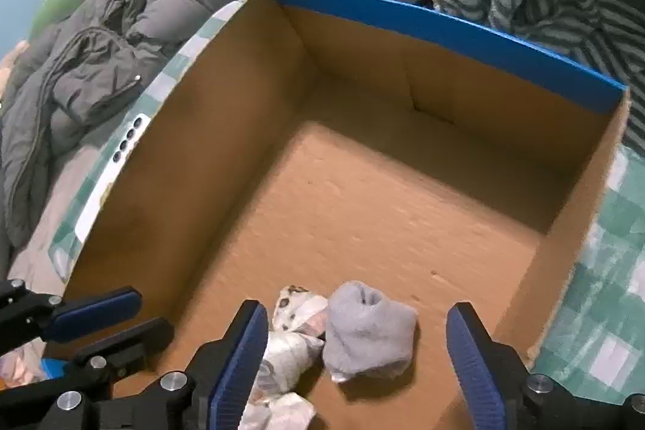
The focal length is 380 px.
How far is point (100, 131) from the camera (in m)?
0.77
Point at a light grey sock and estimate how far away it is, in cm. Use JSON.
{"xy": [369, 328], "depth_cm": 18.4}
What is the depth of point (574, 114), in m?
0.16
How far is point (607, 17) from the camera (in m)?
0.31
